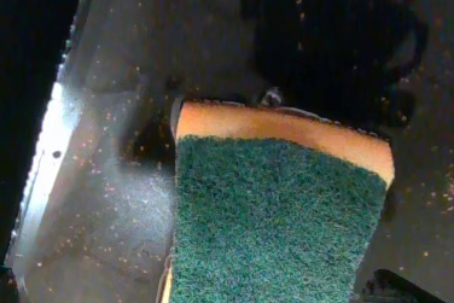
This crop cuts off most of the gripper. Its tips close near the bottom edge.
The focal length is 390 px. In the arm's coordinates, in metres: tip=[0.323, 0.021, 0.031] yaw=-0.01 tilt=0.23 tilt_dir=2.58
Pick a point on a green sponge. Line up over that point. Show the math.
Green sponge: pixel (280, 204)
Going straight down, the gripper lands at: (193, 270)
Gap right in the picture ≈ 0.021 m
Gap up in the picture ≈ 0.021 m
Picture right, in the arm's axes = (cos(yaw), sin(yaw)) = (cos(-0.01), sin(-0.01)) = (1.000, -0.010)
Picture up, in the arm's axes = (-sin(yaw), cos(yaw)) = (0.010, 1.000)
Move = gap right · picture right + gap up · picture up = 0.021 · (1.000, -0.010) + 0.021 · (0.010, 1.000) = (0.021, 0.021) m
New position = tip + move = (0.323, 0.021) + (0.021, 0.021) = (0.344, 0.042) m
Distance to move = √(0.021² + 0.021²) = 0.030 m
Lined up before the move (within 0.02 m)? 0.030 ≥ 0.02, so no
